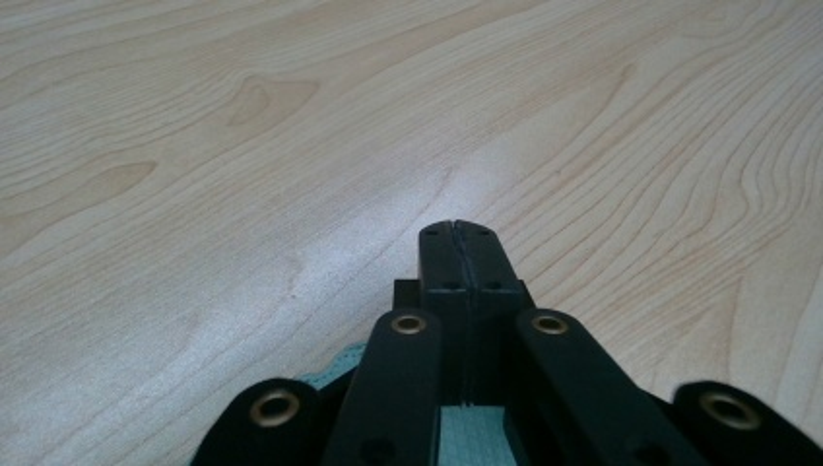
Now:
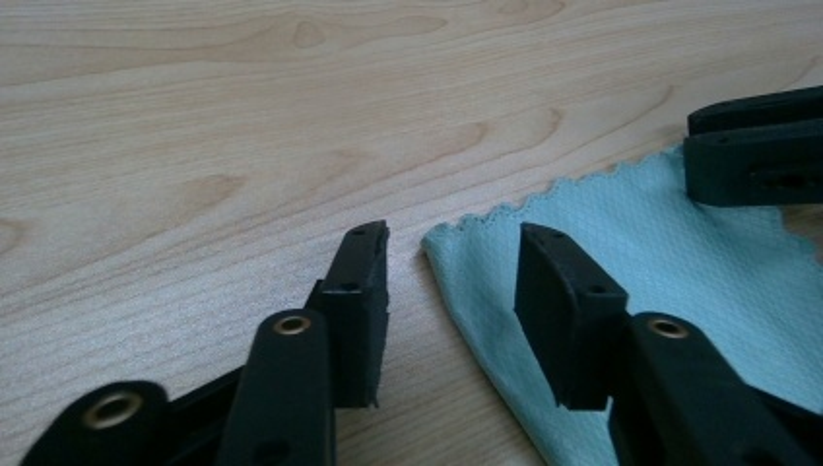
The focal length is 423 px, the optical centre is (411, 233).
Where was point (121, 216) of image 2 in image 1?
out of view
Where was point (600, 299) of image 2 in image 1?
on the gripper
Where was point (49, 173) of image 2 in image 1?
out of view
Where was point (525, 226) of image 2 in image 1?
on the gripper
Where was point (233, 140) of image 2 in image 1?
out of view
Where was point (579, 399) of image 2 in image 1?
on the gripper
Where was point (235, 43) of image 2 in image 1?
out of view
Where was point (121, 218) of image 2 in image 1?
out of view
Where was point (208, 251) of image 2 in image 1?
out of view
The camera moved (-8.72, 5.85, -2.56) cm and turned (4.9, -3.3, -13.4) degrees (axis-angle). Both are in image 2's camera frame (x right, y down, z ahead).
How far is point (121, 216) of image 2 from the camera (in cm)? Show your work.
In image 1: out of view, so can't triangulate
Depth ≈ 10.8 cm
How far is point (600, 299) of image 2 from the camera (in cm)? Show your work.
In image 1: it moves with the camera, so can't triangulate
Depth ≈ 6.7 cm
